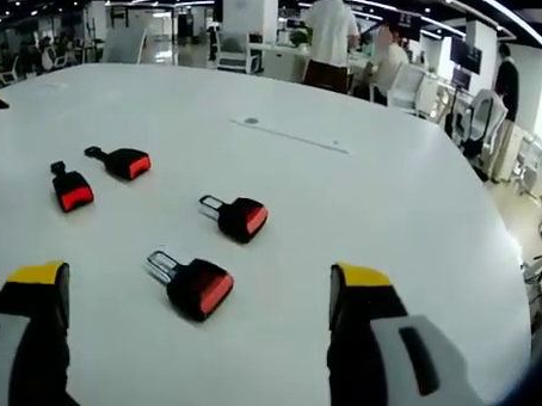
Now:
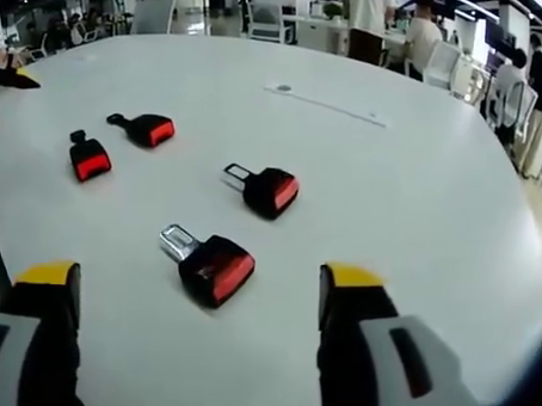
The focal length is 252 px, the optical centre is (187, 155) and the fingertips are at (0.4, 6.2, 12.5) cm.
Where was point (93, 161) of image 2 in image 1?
[77, 193]
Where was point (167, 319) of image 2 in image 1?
[159, 334]
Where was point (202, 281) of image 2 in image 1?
[190, 297]
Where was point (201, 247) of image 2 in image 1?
[184, 270]
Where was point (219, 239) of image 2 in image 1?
[200, 261]
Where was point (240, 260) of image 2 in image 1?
[221, 279]
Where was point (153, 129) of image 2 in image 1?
[131, 163]
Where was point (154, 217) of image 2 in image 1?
[137, 245]
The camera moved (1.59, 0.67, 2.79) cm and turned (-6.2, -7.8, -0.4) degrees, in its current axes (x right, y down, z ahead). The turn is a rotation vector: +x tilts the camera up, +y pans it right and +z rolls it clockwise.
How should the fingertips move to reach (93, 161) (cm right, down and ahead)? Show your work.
In image 1: (77, 193)
Lens distortion: too large to triangulate
Depth ≈ 31.5 cm
Right of the camera ≈ -12.4 cm
Down from the camera ≈ 0.8 cm
From the fingertips = (right, down, depth) − fingertips = (-12.4, 0.8, 31.5) − (0.4, 6.2, 12.5) = (-12.8, -5.4, 19.0) cm
Between the fingers? no
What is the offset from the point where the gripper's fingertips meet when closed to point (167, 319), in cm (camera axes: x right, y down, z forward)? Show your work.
In image 1: (159, 334)
Lens distortion: too large to triangulate
Depth ≈ 16.8 cm
Right of the camera ≈ -1.6 cm
Down from the camera ≈ 12.9 cm
From the fingertips = (right, down, depth) − fingertips = (-1.6, 12.9, 16.8) − (0.4, 6.2, 12.5) = (-2.0, 6.7, 4.3) cm
Between the fingers? no
